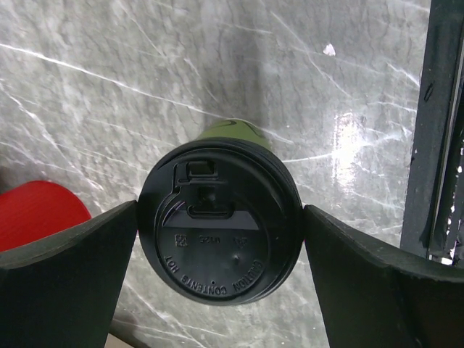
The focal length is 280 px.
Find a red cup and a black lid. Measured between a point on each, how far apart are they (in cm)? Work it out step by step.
Red cup: pixel (38, 209), depth ≈ 27.3 cm
Black lid: pixel (220, 212), depth ≈ 13.5 cm
Gap across the image ≈ 18.3 cm
Depth gap = 27.3 - 13.5 = 13.8 cm
Straight-line distance = √(gap across the image² + depth gap²) = √(18.3² + 13.8²) = 22.9 cm
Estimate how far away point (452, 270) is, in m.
0.069
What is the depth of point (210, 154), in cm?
13.1
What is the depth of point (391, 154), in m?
0.250
